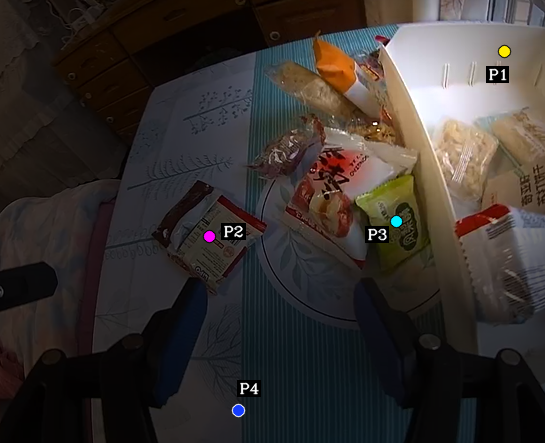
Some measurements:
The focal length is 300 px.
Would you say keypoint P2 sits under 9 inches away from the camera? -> no
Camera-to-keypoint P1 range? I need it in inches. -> 8.8 inches
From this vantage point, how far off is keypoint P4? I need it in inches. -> 8.7 inches
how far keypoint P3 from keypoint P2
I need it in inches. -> 6.8 inches
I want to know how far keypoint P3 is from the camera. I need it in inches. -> 8.2 inches
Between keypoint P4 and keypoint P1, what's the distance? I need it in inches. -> 18.5 inches
